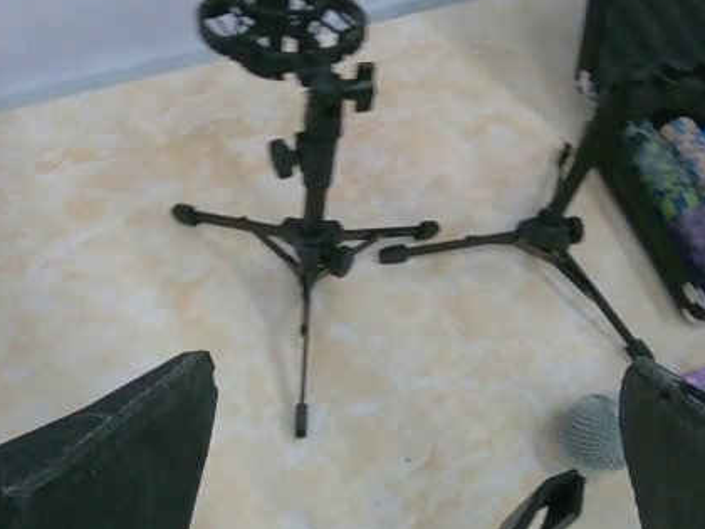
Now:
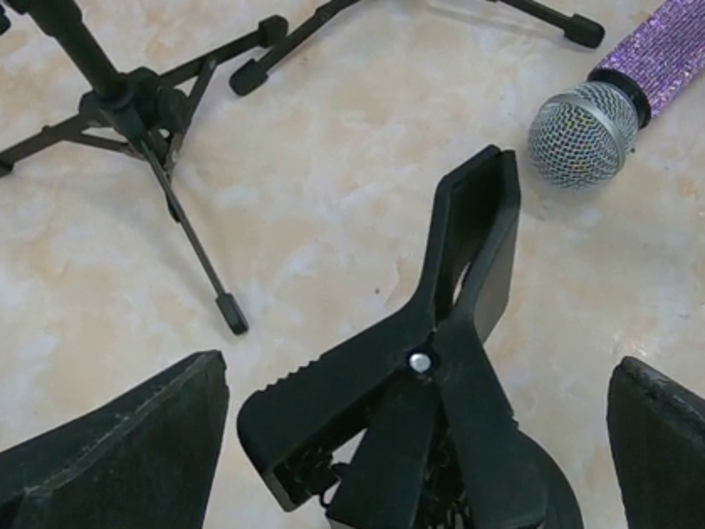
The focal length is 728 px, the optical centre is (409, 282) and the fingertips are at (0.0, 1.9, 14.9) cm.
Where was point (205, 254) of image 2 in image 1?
[306, 368]
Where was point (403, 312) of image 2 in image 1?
out of view
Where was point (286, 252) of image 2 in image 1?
[357, 395]
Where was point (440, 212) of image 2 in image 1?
[538, 498]
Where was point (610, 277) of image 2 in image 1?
out of view
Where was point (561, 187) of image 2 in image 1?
[573, 459]
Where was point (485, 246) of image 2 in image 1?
out of view
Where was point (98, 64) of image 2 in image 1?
[317, 213]
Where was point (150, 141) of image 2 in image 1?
[312, 270]
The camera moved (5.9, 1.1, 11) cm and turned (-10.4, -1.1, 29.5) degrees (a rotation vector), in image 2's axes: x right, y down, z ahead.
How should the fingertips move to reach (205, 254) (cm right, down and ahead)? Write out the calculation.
Match in image 1: (306, 368)
Lens distortion: small
With the camera's turn undone = (306, 368) rotated by (10.4, 1.1, -29.5) degrees = (343, 277)
Parallax in x = 343 − 205 = 138 px
Pixels from centre = 343 − 409 = -66 px
Depth = (focal length × move right − pixels from centre × move ahead) ÷ parallax = (728 × 5.9 − (-66) × 11) ÷ 138 = (4295.2 − (-726)) ÷ 138 = 5021.2 ÷ 138 = 36.4 cm
Right of the camera = (x − centre x) × depth ÷ focal length = (205 − 409) × 36.4 ÷ 728 = -10.2 cm
Down from the camera = (y − centre y) × depth ÷ focal length = (254 − 282) × 36.4 ÷ 728 = -1.4 cm
From the fingertips = (right, down, depth) − fingertips = (-10.2, -1.4, 36.4) − (0.0, 1.9, 14.9) = (-10.2, -3.3, 21.5) cm
Would the fingertips close on that exact spot? no
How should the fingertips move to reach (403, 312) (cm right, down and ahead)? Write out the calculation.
Match in image 1: out of view, so can't triangulate
Depth ≈ 12.7 cm
Right of the camera = (x − centre x) × depth ÷ focal length = (403 − 409) × 12.7 ÷ 728 = -0.1 cm
Down from the camera = (y − centre y) × depth ÷ focal length = (312 − 282) × 12.7 ÷ 728 = 0.5 cm
From the fingertips = (right, down, depth) − fingertips = (-0.1, 0.5, 12.7) − (0.0, 1.9, 14.9) = (-0.1, -1.4, -2.2) cm
Would the fingertips close on that exact spot? no
